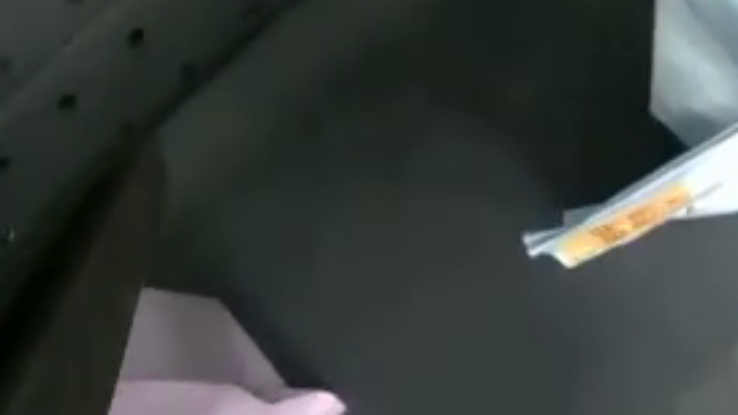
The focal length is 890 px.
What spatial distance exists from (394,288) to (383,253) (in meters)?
0.010

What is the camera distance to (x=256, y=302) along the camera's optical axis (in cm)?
24.0

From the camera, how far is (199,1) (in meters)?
0.238

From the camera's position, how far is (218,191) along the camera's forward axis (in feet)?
0.825

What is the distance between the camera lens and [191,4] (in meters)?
0.238

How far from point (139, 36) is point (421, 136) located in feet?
0.257

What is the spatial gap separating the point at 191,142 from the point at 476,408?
0.110 meters

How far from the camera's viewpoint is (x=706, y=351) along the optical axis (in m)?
0.198

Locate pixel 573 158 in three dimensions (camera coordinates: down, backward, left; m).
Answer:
(-0.012, -0.223, -0.052)

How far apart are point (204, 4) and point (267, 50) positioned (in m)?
0.024

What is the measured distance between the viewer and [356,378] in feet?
0.736

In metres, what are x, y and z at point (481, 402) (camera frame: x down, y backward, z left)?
(0.047, -0.213, -0.027)

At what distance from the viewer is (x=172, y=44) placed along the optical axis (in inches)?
9.64

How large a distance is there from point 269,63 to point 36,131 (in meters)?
0.064

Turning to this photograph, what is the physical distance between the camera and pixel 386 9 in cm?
24.7

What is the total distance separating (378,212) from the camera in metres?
0.236

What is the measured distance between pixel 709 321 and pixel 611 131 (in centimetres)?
5.3

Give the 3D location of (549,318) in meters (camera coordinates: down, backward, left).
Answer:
(0.027, -0.213, -0.043)
